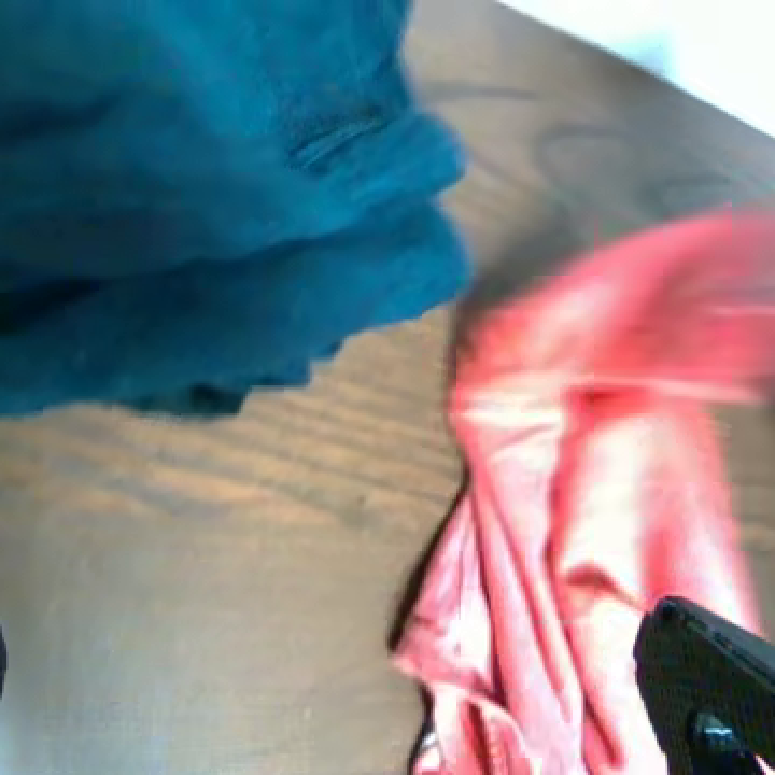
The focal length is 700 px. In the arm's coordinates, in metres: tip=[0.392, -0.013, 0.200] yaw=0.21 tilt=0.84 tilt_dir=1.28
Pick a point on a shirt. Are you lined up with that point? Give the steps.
Shirt: at (575, 496)
Spot straight below the gripper: (69, 588)
Gap right in the image ≈ 0.257 m
Gap up in the image ≈ 0.049 m
Image right, in the arm's axes = (cos(yaw), sin(yaw)) = (cos(0.21), sin(0.21)) = (0.978, 0.208)
Image up, in the arm's axes = (-sin(yaw), cos(yaw)) = (-0.208, 0.978)
Move = gap right × image right + gap up × image up = 0.257 × (0.978, 0.208) + 0.049 × (-0.208, 0.978) = (0.241, 0.101) m
New position = tip + move = (0.392, -0.013) + (0.241, 0.101) = (0.633, 0.088) m
Length of the move = √(0.241² + 0.101²) = 0.261 m
Lined up (within 0.02 m)? 0.261 ≥ 0.02, so no
